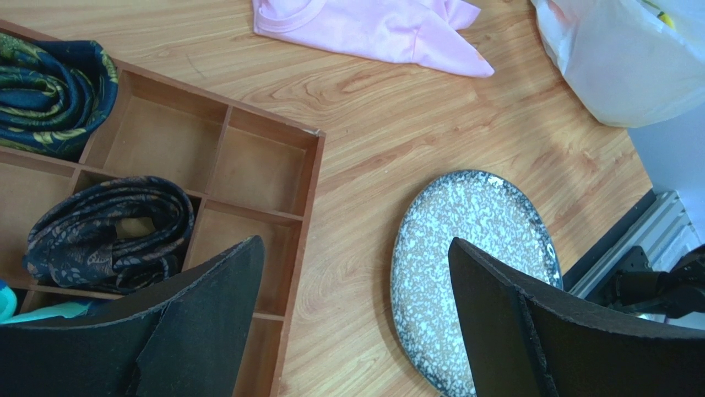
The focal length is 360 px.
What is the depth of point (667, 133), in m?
0.682
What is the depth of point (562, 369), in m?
0.067
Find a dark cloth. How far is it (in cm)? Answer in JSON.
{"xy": [79, 255], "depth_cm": 22.3}
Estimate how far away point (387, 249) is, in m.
0.401
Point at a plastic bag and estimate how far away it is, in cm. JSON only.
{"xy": [628, 59], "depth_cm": 54.1}
